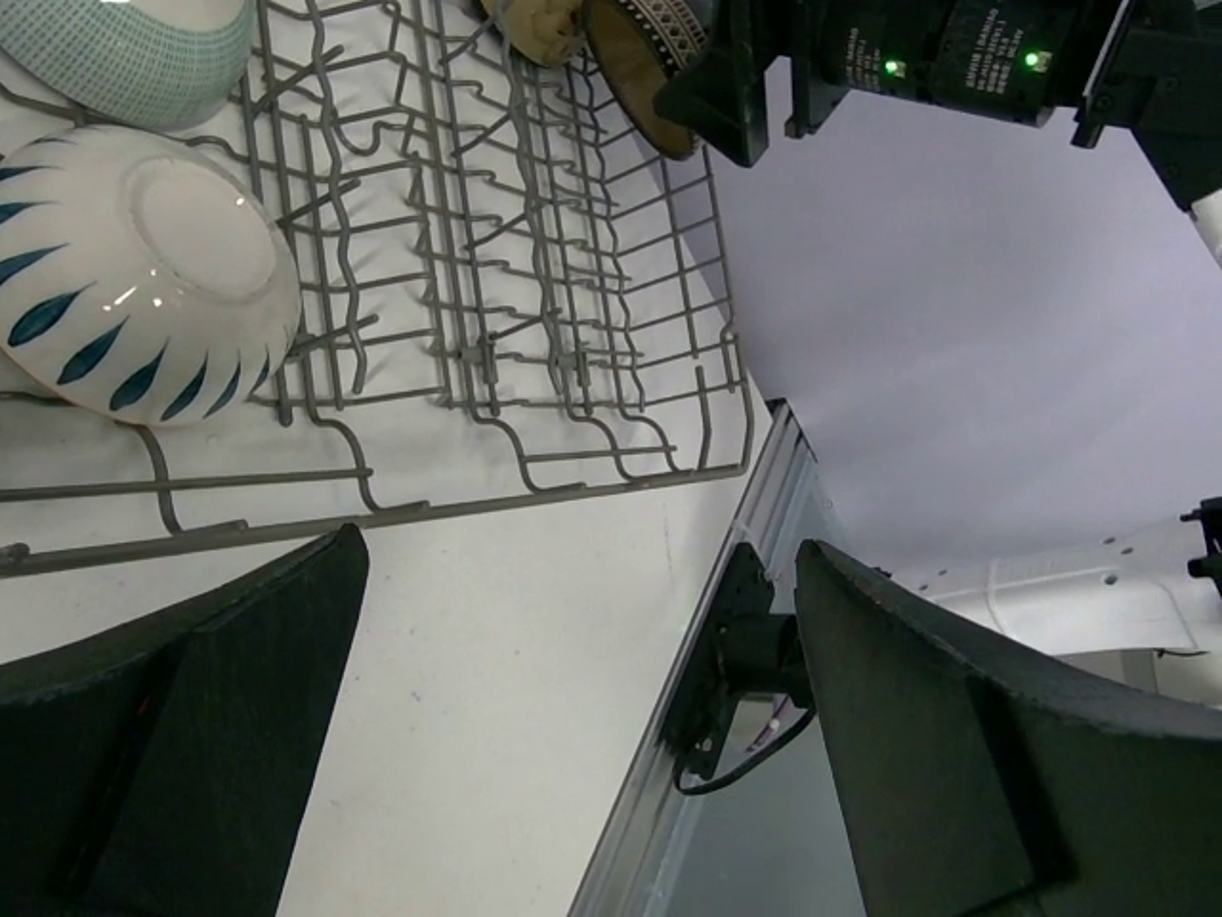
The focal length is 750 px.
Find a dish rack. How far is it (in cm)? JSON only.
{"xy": [592, 342], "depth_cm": 53.2}
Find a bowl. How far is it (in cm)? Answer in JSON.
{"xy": [149, 291], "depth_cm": 24.3}
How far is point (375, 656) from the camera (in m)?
0.372
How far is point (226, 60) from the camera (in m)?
0.304
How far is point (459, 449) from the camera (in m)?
0.430
